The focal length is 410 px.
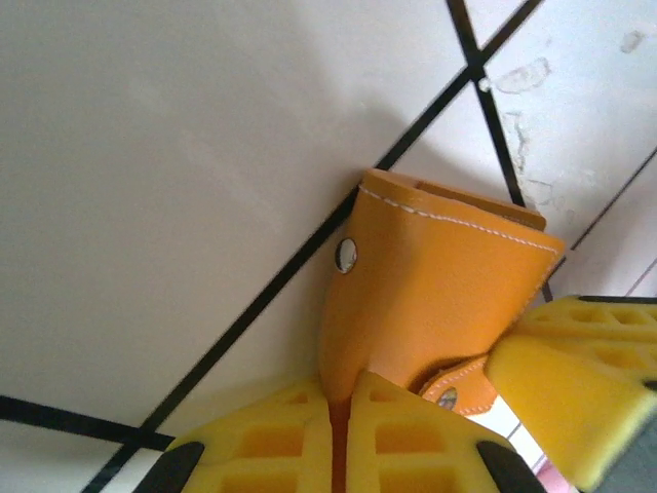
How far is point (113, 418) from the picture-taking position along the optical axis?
7.3 centimetres

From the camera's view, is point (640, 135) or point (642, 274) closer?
point (640, 135)

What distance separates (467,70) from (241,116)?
4.9 cm

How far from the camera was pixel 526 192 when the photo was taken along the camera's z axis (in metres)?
0.12

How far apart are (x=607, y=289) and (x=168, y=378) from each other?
0.21m

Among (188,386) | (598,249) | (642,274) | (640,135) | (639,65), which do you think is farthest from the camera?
(642,274)

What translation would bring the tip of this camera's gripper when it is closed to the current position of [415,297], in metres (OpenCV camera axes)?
(0.017, -0.024, -0.010)

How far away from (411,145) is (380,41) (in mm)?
22

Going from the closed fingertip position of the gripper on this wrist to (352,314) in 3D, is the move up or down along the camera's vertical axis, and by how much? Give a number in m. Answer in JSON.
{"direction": "up", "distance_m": 0.021}

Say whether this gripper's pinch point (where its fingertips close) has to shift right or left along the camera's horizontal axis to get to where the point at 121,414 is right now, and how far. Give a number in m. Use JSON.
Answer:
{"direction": "left", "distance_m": 0.039}

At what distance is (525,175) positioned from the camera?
0.364ft

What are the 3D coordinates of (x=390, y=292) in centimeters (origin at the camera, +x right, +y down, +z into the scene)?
(1.2, 0.8, 7.8)

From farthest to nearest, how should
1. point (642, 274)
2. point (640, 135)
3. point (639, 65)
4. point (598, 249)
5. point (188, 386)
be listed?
1. point (642, 274)
2. point (598, 249)
3. point (640, 135)
4. point (639, 65)
5. point (188, 386)

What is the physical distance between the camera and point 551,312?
131mm

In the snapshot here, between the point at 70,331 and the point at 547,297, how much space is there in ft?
0.53

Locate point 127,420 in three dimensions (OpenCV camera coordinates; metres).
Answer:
(-0.037, 0.032, 0.075)

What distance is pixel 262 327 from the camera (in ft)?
0.27

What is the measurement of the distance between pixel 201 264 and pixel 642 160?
0.17 metres

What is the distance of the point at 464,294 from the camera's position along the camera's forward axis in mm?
95

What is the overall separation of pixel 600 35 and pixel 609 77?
0.02m

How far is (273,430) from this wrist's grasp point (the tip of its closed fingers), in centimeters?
2.4

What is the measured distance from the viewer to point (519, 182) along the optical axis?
0.365ft

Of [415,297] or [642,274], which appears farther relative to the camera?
[642,274]

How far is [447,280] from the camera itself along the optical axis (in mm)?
88

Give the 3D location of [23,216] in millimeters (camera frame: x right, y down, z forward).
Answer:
(-39, -4, 51)

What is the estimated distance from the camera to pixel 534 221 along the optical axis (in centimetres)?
11.4

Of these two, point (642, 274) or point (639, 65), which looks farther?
point (642, 274)
